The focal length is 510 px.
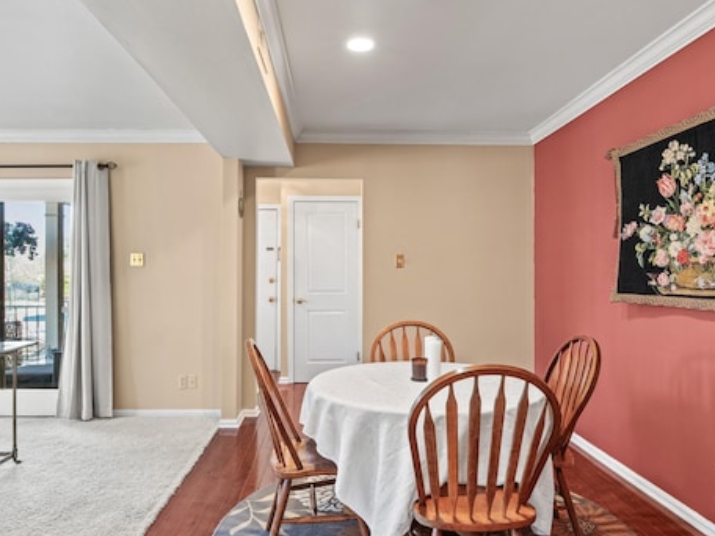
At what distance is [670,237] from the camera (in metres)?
2.64

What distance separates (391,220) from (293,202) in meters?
1.56

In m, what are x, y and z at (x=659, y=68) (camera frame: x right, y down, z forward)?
(1.64, -1.09, 2.86)

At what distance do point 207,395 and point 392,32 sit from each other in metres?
3.20

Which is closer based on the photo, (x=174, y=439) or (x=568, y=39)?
(x=568, y=39)

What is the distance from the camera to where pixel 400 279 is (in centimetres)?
444

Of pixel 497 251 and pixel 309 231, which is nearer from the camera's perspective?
pixel 497 251

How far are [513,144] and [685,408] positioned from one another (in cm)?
266

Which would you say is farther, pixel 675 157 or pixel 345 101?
pixel 345 101

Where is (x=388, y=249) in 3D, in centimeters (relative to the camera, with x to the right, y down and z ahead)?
(26, -15, 444)

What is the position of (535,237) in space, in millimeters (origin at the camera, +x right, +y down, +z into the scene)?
(1544, -260, 4462)

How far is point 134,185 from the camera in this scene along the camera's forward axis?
4.33 m

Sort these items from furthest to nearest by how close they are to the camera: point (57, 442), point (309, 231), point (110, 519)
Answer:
point (309, 231), point (57, 442), point (110, 519)

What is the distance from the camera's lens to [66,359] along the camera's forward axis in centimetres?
407

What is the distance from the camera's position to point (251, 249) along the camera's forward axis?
447 centimetres

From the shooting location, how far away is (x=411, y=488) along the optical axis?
1755mm

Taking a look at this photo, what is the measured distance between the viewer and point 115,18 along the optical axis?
1.97m

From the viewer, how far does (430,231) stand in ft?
14.7

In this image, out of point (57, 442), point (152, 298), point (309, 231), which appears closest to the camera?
point (57, 442)

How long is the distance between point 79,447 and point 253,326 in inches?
63.3

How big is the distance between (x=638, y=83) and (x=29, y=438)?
4737 mm

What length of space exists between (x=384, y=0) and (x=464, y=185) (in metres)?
2.33

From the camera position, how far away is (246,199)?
4436mm
